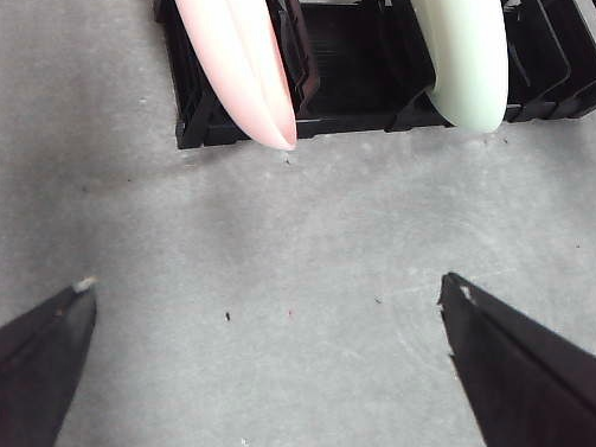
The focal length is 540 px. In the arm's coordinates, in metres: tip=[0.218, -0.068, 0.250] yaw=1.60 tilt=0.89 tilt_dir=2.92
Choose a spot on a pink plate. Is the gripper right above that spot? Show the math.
Pink plate: at (224, 8)
Spot straight below the gripper: (157, 391)
Gap right in the image: about -0.002 m
Gap up in the image: about 0.147 m
Image right, in the arm's axes = (cos(yaw), sin(yaw)) = (cos(1.60), sin(1.60)) = (-0.029, 1.000)
Image up, in the arm's axes = (-sin(yaw), cos(yaw)) = (-1.000, -0.029)
Move = gap right * image right + gap up * image up = -0.002 * (-0.029, 1.000) + 0.147 * (-1.000, -0.029) = (-0.147, -0.006) m
Target = tip + move = (0.218, -0.068) + (-0.147, -0.006) = (0.071, -0.074) m
Length of the move = sqrt((-0.147)^2 + (-0.006)^2) = 0.147 m
Lined up (within 0.02 m)? 0.147 >= 0.02, so no
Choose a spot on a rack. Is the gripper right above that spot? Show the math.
Rack: at (357, 55)
Spot straight below the gripper: (157, 391)
Gap right in the image: about 0.140 m
Gap up in the image: about 0.262 m
Image right, in the arm's axes = (cos(yaw), sin(yaw)) = (cos(1.60), sin(1.60)) = (-0.029, 1.000)
Image up, in the arm's axes = (-sin(yaw), cos(yaw)) = (-1.000, -0.029)
Move = gap right * image right + gap up * image up = 0.140 * (-0.029, 1.000) + 0.262 * (-1.000, -0.029) = (-0.266, 0.132) m
Target = tip + move = (0.218, -0.068) + (-0.266, 0.132) = (-0.048, 0.064) m
Length of the move = sqrt((-0.266)^2 + 0.132^2) = 0.297 m
Lined up (within 0.02 m)? 0.297 >= 0.02, so no
